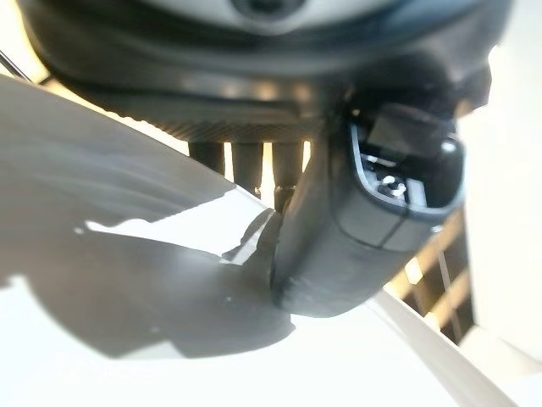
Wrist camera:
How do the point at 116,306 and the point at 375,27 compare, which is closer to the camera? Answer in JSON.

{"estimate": "point at 375,27"}

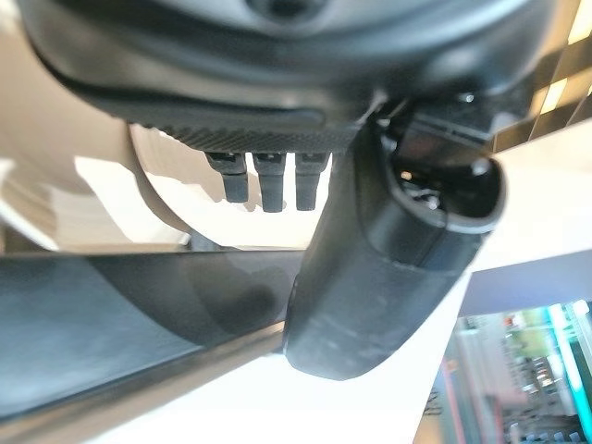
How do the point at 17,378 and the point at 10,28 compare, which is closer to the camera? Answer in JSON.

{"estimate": "point at 17,378"}

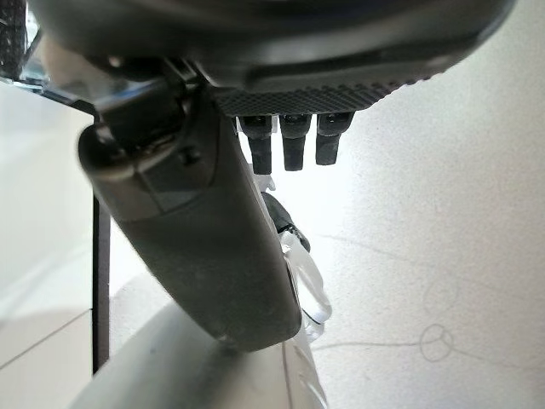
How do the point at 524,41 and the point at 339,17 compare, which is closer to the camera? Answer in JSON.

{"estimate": "point at 339,17"}

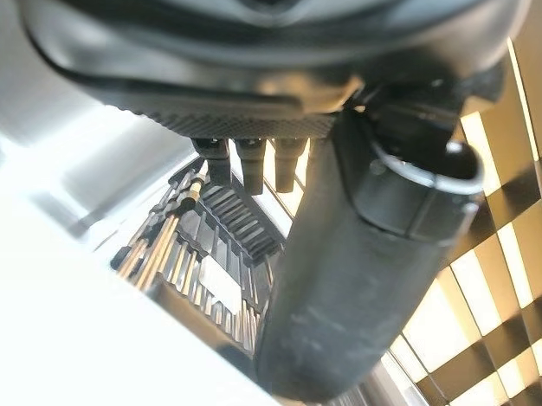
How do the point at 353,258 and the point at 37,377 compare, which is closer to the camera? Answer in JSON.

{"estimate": "point at 353,258"}

